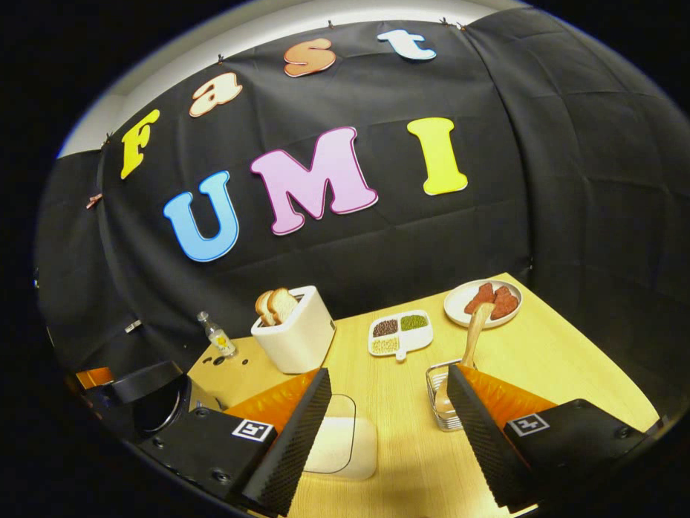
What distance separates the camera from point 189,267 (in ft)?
2.56

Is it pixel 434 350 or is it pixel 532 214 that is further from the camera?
pixel 532 214

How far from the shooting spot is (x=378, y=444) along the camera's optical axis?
0.896 ft

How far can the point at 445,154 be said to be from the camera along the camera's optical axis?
699 millimetres

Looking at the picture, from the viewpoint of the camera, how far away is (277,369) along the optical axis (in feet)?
1.86

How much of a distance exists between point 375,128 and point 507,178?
1.767 feet

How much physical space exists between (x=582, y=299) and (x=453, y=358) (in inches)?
26.77

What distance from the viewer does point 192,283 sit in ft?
2.61

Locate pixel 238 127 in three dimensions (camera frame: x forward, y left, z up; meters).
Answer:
(0.655, 0.395, 0.513)

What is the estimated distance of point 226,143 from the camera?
670mm

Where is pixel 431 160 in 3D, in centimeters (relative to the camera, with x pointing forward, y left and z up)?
(70.5, -27.5, 38.1)

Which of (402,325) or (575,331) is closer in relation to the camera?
(575,331)

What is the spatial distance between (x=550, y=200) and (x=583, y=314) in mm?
530

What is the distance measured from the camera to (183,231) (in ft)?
2.43

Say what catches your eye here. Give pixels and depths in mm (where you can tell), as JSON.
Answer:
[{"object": "yellow table", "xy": [562, 363], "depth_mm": 250}, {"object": "white toaster", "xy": [295, 337], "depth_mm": 493}, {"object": "wooden spoon", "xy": [472, 341], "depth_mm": 274}, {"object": "clear chopstick holder", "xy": [437, 404]}, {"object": "small bottle", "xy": [215, 335], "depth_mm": 650}, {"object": "white rice container", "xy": [343, 444]}]

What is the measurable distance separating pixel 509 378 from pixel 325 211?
0.70 meters

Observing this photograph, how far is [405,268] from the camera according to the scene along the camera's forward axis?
79.7 centimetres

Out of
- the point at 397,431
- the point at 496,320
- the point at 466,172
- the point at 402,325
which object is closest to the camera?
the point at 397,431
